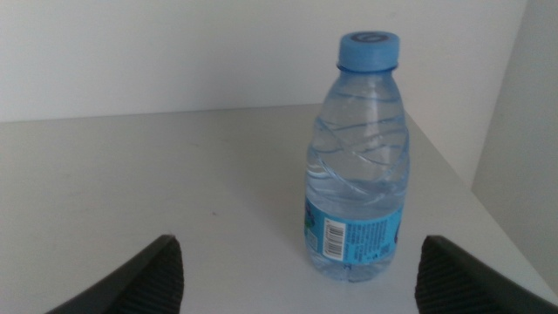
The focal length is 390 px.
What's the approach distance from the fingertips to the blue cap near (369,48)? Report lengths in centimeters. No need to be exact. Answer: 12 cm
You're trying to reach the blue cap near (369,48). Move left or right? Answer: right
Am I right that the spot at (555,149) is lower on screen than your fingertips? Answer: no
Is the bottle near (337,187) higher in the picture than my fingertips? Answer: yes
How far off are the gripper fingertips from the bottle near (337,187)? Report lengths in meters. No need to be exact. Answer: 0.12 m
